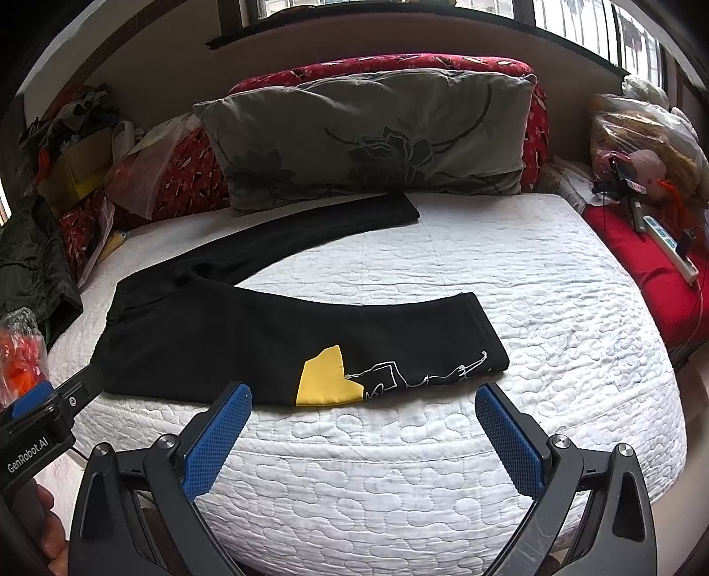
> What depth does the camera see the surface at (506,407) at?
The camera is separated from the surface at (506,407) by 84 mm.
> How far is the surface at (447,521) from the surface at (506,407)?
A straight line from the surface at (447,521) to the surface at (506,407) would be 155 mm long.
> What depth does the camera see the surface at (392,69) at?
The picture puts the surface at (392,69) at a depth of 392 mm.
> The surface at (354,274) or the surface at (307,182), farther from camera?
Of the two, the surface at (354,274) and the surface at (307,182), the farther is the surface at (307,182).
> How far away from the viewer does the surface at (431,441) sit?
Looking through the camera, the surface at (431,441) is about 204 mm away.
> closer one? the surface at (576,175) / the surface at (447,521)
Comparing the surface at (576,175) and the surface at (447,521), the smaller distance from the camera belongs to the surface at (447,521).
